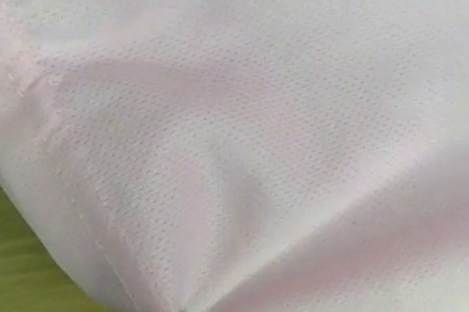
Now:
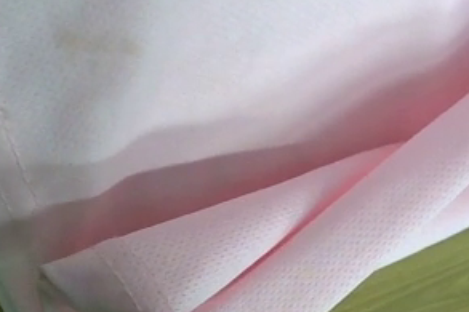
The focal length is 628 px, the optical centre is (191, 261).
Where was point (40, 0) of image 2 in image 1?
out of view
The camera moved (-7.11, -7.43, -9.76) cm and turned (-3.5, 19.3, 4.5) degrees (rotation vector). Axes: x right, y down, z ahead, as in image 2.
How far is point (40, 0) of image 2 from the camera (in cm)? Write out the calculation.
In image 1: out of view, so can't triangulate
Depth by eye ≈ 11.9 cm
